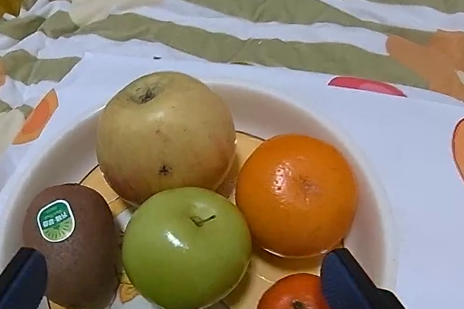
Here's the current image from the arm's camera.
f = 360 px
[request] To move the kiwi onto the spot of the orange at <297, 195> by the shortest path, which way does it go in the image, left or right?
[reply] Right.
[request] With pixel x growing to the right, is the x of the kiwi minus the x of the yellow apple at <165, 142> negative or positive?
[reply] Negative.
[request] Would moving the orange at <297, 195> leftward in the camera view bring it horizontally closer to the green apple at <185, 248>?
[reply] Yes.
